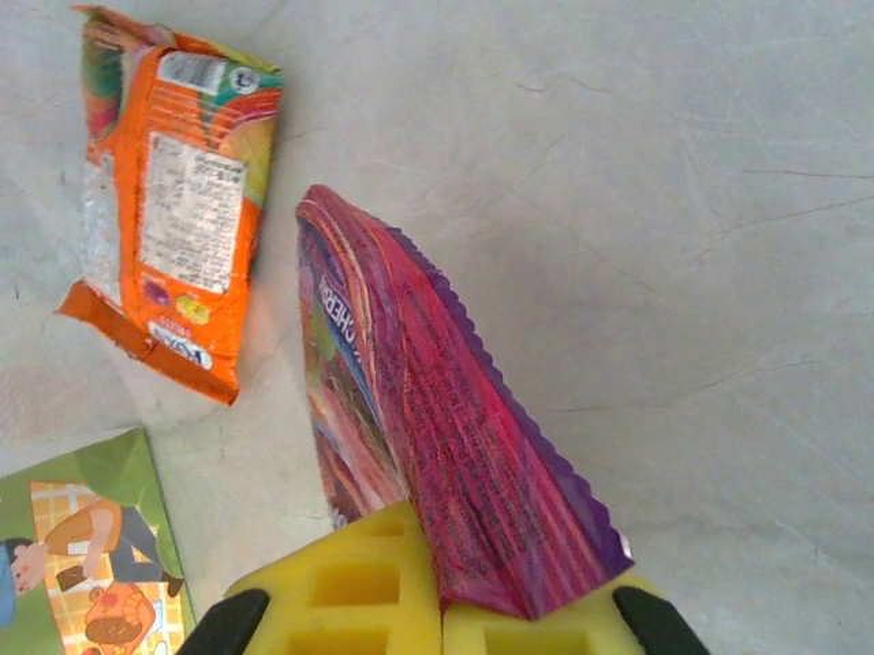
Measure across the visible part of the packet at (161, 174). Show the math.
Physical size ≈ 15.8 cm
Opposite edges: (135, 358), (182, 34)
Size in pixels = √((182 - 135)² + (358 - 34)²) = 327 px
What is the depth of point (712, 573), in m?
0.16
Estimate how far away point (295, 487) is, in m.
0.26
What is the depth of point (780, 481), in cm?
15.1
